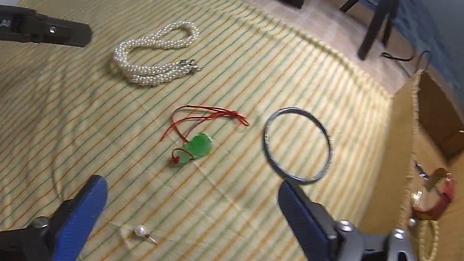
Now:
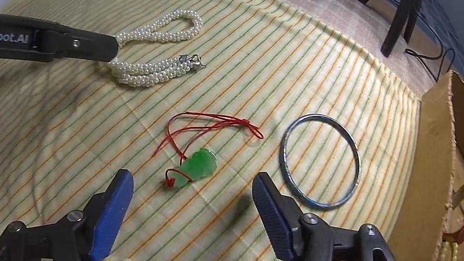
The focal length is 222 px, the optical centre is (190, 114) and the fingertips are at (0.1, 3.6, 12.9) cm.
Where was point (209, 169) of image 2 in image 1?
[206, 150]
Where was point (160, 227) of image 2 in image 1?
[168, 197]
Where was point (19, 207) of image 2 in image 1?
[38, 190]
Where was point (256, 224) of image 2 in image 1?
[245, 193]
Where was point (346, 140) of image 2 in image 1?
[319, 128]
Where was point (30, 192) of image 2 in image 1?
[49, 176]
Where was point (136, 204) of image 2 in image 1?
[148, 179]
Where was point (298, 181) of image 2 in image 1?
[278, 159]
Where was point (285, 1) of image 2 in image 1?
[270, 13]
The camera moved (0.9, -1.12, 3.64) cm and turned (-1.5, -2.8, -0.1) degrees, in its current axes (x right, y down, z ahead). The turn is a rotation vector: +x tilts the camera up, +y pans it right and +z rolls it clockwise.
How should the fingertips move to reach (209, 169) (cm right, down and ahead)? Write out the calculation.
Same point in image 1: (206, 150)
Lens distortion: small
With the camera's turn undone = (206, 150) rotated by (1.5, 2.8, 0.1) degrees = (217, 144)
Parallax in y = 144 - 169 = -25 px
Pixels from centre = 144 - 114 = 30 px
Depth = (focal length * move down - pixels from centre * move ahead) / parallax = (222 * (-1.12) - 30 * 3.64) / (-25) = (-248.64 - 109.2) / (-25) = -357.84 / (-25) = 14.3 cm
Right of the camera = (x - centre x) * depth / focal length = (209 - 190) * 14.3 / 222 = 1.2 cm
Down from the camera = (y - centre y) * depth / focal length = (169 - 114) * 14.3 / 222 = 3.5 cm
From the fingertips = (right, down, depth) - fingertips = (1.2, 3.5, 14.3) - (0.1, 3.6, 12.9) = (1.1, -0.1, 1.4) cm
Between the fingers? maybe
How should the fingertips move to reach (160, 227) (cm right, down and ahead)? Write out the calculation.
Same point in image 1: (168, 197)
Lens distortion: too large to triangulate
Depth by eye: about 11.9 cm
Right of the camera: about -1.8 cm
Down from the camera: about 6.7 cm
From the fingertips = (right, down, depth) - fingertips = (-1.8, 6.7, 11.9) - (0.1, 3.6, 12.9) = (-1.9, 3.1, -1.0) cm
Between the fingers? no
